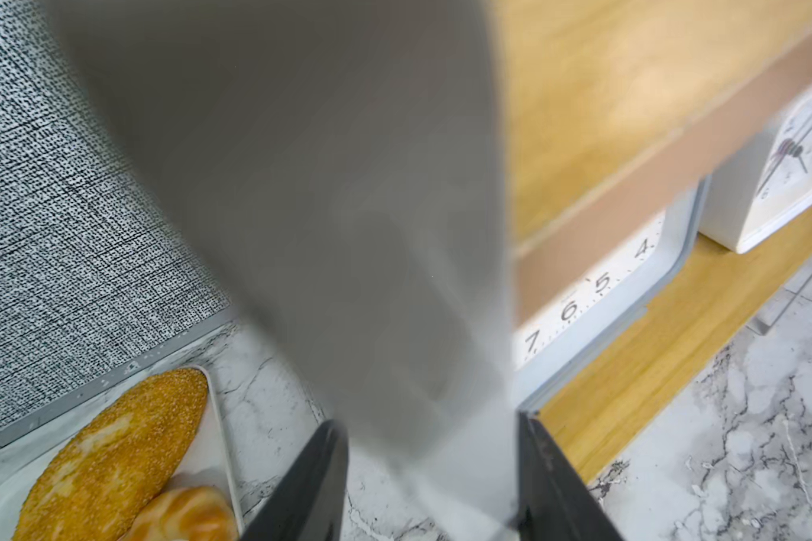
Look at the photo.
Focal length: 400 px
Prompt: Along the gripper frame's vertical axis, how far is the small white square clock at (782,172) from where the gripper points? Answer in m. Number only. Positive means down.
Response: -0.021

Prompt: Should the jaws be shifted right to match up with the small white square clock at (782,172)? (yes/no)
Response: yes

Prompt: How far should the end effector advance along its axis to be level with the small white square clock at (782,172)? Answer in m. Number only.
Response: 0.108

